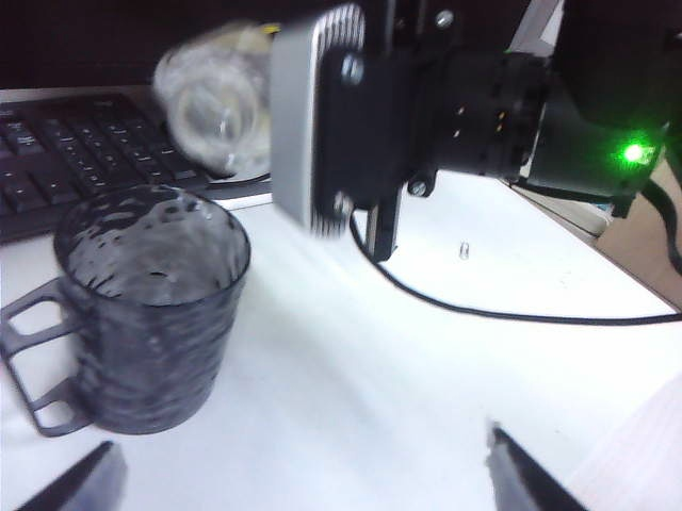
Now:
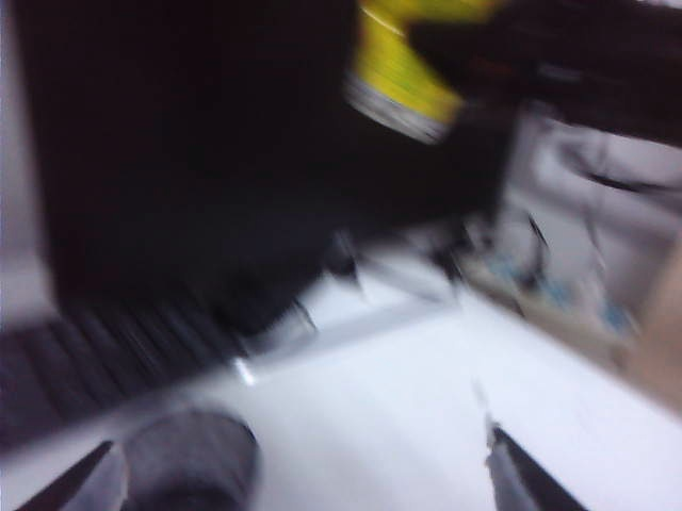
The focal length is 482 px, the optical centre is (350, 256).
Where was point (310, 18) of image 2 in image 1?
out of view
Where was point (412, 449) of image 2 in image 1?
[391, 300]
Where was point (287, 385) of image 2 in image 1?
[253, 223]
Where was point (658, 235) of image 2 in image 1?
hidden
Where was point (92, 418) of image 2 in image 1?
[9, 230]
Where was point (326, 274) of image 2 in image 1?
hidden
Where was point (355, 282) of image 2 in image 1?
hidden
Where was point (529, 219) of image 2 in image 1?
hidden
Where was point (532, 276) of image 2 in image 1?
hidden
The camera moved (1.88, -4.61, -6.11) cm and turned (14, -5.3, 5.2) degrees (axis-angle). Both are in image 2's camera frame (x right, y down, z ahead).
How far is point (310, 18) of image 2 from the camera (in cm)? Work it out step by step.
In image 1: out of view, so can't triangulate
Estimated depth ~ 36.5 cm
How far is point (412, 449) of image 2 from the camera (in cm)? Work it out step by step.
In image 1: (391, 300)
Lens distortion: small
Corrected for the turn = (391, 300) rotated by (-14, 5.3, -5.2) degrees = (450, 419)
Disparity in x = 450 - 412 = 38 px
Pixels from centre = 450 - 350 = 100 px
Depth = (focal length * move right - pixels from centre * move ahead) / disparity = (482 * 1.88 - 100 * (-6.11)) / 38 = (906.16 - (-611)) / 38 = 1517.16 / 38 = 39.9 cm
